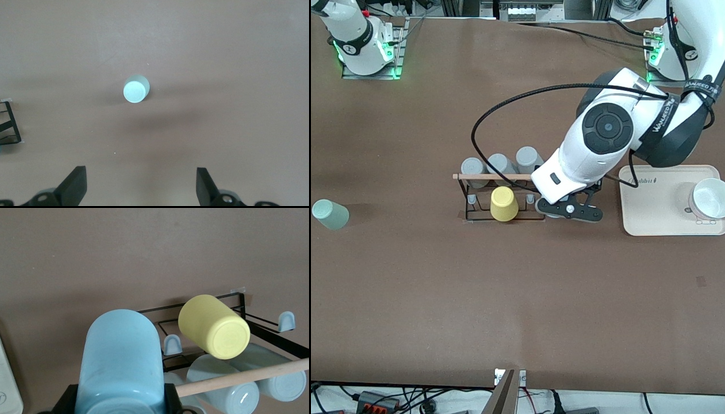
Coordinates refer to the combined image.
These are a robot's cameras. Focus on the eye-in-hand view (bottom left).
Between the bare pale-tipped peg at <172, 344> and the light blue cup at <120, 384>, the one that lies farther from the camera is the bare pale-tipped peg.
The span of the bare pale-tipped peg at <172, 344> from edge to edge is 2 centimetres.
